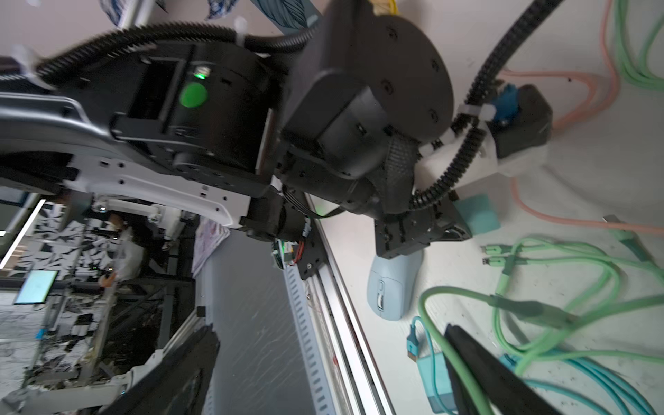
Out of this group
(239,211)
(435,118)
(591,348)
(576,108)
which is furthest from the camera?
(239,211)

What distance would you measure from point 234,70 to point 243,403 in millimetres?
577

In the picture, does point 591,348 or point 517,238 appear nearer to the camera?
point 591,348

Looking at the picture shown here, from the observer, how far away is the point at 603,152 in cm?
21.9

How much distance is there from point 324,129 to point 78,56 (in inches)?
6.24

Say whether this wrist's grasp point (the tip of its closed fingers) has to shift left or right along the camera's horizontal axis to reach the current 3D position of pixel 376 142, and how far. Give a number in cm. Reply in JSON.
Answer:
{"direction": "right", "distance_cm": 2.1}

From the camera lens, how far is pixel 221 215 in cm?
34.9

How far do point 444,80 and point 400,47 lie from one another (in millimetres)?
30

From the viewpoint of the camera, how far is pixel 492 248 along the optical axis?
0.838 ft

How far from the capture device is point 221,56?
0.141m

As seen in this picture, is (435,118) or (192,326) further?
(192,326)

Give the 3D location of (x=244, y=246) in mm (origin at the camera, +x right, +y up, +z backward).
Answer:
(-241, -110, -657)

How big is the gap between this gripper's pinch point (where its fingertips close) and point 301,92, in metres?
0.099

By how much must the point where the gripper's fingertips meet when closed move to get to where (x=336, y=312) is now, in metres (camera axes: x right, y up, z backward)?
(0.010, -0.113, -0.286)

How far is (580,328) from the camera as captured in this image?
0.200 m

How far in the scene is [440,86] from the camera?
4.63 inches

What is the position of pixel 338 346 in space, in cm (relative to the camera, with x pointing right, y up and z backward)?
(1.3, -20.5, -36.1)

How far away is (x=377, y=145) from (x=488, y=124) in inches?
3.69

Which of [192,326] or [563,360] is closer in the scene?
[563,360]

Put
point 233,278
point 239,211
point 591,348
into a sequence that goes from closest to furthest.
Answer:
1. point 591,348
2. point 239,211
3. point 233,278

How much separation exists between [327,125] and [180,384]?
110 millimetres

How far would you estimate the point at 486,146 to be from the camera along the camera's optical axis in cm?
15.3

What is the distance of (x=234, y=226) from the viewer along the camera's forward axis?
0.367 m

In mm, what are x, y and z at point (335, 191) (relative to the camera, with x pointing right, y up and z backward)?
(4, 9, -175)

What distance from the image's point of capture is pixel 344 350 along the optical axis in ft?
1.161

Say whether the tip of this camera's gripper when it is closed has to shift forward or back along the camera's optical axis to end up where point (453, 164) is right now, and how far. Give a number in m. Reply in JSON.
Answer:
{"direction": "forward", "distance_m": 0.047}

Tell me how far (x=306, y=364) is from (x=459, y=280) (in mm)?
279
